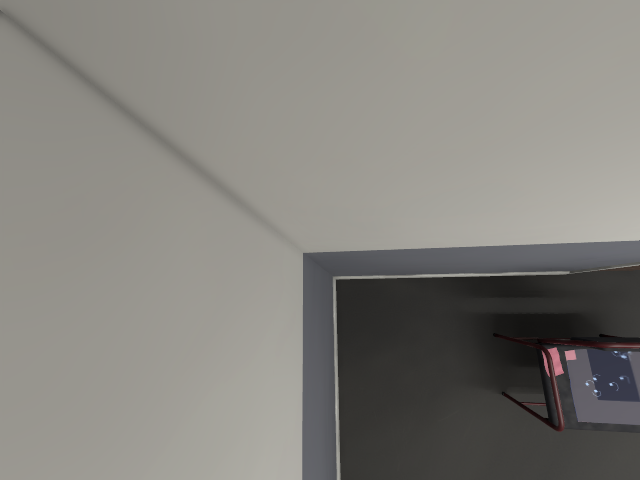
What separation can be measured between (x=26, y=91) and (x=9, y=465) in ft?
0.720

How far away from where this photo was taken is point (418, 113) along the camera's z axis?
0.790ft

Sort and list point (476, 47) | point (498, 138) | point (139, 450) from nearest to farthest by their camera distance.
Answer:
point (476, 47), point (139, 450), point (498, 138)

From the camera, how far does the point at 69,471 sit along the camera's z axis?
0.177 metres

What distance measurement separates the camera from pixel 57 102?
0.180m

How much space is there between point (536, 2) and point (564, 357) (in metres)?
1.773

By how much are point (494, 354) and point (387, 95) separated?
2091 millimetres

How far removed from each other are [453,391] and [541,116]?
199.0 centimetres

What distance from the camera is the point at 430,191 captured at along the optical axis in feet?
1.367

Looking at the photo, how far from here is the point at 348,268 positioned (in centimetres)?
143.9

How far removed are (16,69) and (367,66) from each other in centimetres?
22.2

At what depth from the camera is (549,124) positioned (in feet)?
0.847

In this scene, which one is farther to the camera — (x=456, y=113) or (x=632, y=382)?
(x=632, y=382)

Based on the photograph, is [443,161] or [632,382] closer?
[443,161]

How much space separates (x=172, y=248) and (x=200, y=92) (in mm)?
160

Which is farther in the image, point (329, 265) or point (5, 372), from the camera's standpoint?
point (329, 265)

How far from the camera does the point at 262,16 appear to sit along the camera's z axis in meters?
0.157

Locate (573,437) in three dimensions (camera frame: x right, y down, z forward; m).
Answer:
(1.541, 1.201, 1.597)

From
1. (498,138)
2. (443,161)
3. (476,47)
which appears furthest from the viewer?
(443,161)

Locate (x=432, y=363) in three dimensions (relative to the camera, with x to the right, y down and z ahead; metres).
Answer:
(0.770, 0.845, 1.798)

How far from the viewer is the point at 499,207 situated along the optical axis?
49.3 cm

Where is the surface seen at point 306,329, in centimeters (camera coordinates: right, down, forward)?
(-4.9, 32.3, 94.8)

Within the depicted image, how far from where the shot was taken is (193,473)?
30.3 centimetres
